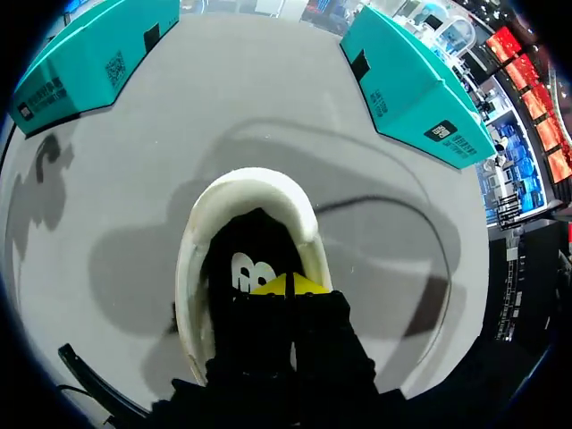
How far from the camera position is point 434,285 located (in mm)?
231

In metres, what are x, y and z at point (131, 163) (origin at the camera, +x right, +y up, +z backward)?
(-0.166, 0.046, -0.147)

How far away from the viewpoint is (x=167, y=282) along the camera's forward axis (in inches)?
5.36

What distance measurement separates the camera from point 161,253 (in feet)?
0.462

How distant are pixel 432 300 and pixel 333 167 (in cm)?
28.2

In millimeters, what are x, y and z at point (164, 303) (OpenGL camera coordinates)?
(-113, -89, -130)

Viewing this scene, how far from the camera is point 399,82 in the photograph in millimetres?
196

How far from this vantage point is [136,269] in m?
0.128

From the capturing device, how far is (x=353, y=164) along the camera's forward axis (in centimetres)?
22.7

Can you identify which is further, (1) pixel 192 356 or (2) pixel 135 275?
(2) pixel 135 275

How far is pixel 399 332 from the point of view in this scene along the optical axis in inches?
7.53

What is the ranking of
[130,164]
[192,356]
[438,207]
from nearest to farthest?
[192,356]
[130,164]
[438,207]

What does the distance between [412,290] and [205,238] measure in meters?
0.276

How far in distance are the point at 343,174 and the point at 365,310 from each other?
0.165 meters

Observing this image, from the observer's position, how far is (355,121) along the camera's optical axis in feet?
0.823

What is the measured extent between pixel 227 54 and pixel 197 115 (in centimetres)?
14.5

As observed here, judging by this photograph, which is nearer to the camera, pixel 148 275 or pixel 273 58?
pixel 148 275
